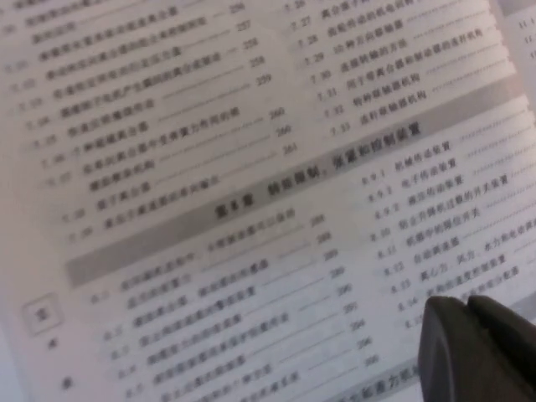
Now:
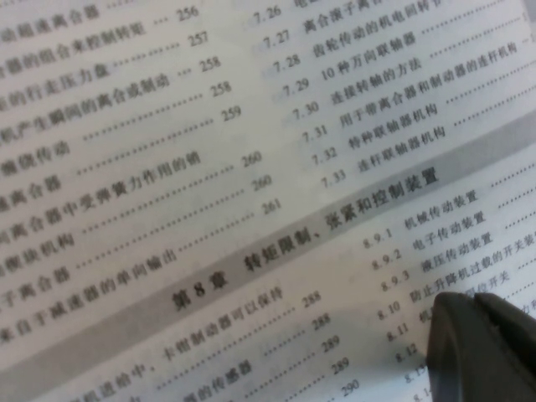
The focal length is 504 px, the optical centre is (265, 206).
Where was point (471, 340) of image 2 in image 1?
on the gripper
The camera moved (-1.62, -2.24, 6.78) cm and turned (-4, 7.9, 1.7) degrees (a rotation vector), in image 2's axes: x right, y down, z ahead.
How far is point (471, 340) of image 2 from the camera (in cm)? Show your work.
In image 1: it moves with the camera, so can't triangulate
Depth ≈ 8.9 cm
